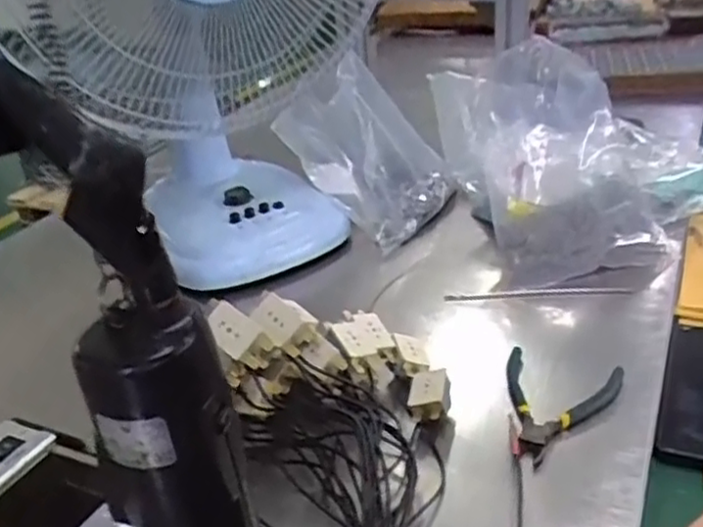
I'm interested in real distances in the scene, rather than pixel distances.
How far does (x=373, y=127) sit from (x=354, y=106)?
1.36 inches

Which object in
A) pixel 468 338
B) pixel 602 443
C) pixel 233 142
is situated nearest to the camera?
pixel 602 443

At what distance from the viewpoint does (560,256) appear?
2.325ft

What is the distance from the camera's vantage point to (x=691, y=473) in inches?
20.24

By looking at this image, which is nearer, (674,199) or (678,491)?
(678,491)

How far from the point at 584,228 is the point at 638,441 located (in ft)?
0.856

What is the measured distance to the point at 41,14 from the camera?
64.8 centimetres

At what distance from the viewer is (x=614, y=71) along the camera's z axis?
1.074 m

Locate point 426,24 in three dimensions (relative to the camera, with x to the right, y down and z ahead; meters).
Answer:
(0.148, -0.471, 1.399)

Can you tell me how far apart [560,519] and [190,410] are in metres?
0.342

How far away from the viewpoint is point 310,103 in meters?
0.850

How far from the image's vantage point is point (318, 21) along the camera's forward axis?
0.725 metres

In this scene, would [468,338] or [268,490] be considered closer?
[268,490]

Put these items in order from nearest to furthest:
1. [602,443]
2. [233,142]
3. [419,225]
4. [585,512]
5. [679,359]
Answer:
[585,512] < [602,443] < [679,359] < [419,225] < [233,142]

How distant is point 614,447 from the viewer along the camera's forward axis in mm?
506

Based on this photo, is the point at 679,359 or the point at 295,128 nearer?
the point at 679,359

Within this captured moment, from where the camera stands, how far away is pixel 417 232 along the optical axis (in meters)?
0.846

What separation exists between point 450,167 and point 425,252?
17.6 cm

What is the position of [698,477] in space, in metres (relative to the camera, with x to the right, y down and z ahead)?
(0.252, 0.155, 0.513)

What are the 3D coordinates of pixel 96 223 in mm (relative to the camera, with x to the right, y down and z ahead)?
(-61, -9, 168)

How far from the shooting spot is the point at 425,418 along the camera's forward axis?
533 mm

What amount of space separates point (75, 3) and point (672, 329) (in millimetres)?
599

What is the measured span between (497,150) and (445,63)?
86.3 cm
